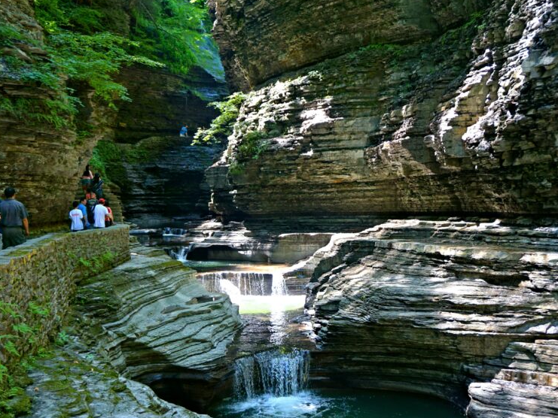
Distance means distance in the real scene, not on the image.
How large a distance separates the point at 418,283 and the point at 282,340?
158 inches

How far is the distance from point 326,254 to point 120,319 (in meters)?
8.09

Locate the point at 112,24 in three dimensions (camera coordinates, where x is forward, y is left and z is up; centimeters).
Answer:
(2579, 856, 953)

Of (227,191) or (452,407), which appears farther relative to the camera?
(227,191)

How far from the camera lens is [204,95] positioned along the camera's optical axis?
1353 inches

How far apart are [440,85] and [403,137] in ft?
7.32

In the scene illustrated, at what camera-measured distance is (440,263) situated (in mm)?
11805

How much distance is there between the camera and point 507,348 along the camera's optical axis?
9688 millimetres

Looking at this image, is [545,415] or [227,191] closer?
[545,415]

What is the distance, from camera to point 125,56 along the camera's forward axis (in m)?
15.8

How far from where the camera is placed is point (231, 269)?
69.2ft

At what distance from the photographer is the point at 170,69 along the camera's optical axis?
31500 mm

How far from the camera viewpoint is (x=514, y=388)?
911 cm

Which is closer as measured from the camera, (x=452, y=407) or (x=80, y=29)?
(x=452, y=407)

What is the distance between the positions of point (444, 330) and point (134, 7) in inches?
1015

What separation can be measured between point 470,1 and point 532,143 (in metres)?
6.98

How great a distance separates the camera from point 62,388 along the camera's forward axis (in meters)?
5.71

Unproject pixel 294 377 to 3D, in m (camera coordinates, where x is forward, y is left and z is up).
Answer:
(11.65, -0.38, -4.18)

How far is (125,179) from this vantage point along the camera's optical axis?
29.8 metres

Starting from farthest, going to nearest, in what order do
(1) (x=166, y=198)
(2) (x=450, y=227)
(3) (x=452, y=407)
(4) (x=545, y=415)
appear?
(1) (x=166, y=198)
(2) (x=450, y=227)
(3) (x=452, y=407)
(4) (x=545, y=415)

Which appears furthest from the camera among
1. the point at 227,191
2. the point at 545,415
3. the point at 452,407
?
the point at 227,191

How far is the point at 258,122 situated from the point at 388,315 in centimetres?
1505

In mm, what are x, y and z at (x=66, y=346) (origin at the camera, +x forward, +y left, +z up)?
(7546, 3279, -2136)
